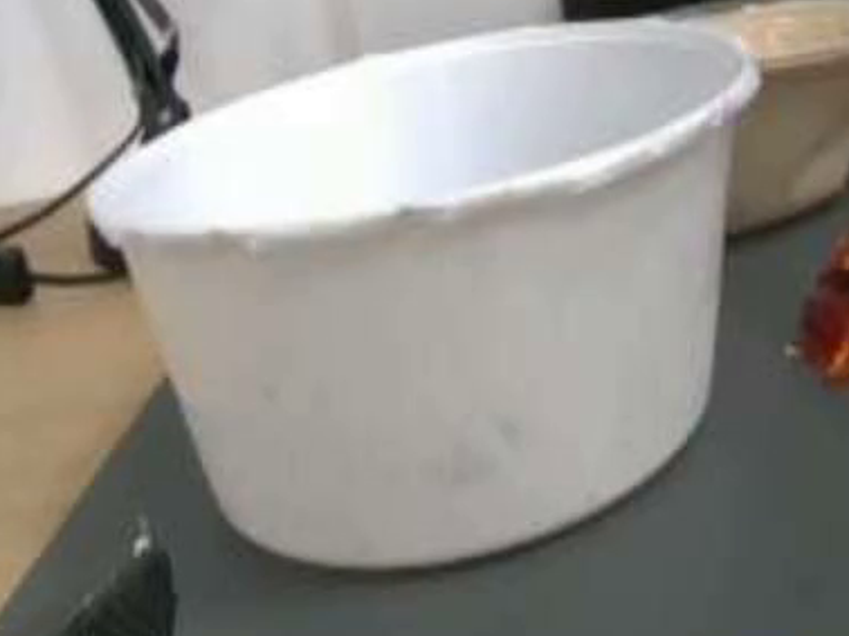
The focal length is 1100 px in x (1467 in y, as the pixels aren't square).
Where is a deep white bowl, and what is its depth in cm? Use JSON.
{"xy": [436, 288], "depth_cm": 29.4}
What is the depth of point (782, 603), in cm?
29.7
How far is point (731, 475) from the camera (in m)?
0.356
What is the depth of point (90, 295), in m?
0.642
